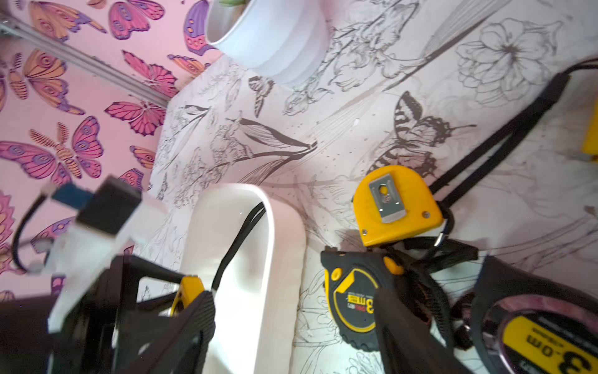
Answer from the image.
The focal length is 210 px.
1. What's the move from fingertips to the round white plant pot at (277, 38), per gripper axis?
Go 19 mm to the left, 117 mm up and 198 mm forward.
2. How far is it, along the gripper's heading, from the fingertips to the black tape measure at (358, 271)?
51 mm from the fingertips.
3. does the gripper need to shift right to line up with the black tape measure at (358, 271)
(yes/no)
yes
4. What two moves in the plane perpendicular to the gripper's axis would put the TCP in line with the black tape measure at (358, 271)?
In gripper coordinates, pointing the fingers straight at the black tape measure at (358, 271) calls for a shift of 47 mm to the right and 38 mm down.
